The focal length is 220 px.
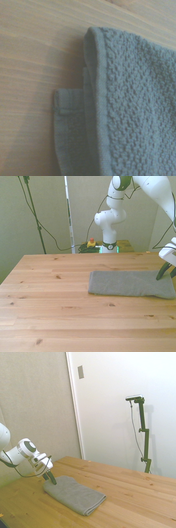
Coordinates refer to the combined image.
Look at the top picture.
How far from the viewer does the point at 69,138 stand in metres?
0.13

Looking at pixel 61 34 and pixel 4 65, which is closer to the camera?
pixel 4 65

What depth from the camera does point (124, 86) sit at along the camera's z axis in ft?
0.46

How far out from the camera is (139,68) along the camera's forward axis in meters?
0.16

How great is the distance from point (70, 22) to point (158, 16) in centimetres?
10.3

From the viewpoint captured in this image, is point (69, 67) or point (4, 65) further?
point (69, 67)

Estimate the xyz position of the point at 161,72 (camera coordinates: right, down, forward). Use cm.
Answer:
(5.4, -1.1, 16.6)

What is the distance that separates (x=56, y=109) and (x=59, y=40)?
4.7 cm

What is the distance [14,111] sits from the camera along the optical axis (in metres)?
0.12

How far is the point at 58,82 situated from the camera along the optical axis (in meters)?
0.14

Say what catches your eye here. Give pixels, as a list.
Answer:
- towel (141, 102)

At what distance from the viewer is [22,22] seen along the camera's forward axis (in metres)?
0.14

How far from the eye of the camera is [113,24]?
18.0 cm

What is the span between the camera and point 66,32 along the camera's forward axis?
6.00 inches

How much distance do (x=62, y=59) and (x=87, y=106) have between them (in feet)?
0.12

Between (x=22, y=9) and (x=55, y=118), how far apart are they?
7.0 cm

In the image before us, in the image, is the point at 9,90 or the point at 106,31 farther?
the point at 106,31

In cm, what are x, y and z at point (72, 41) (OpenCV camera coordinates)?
(-1.1, -3.3, 15.4)
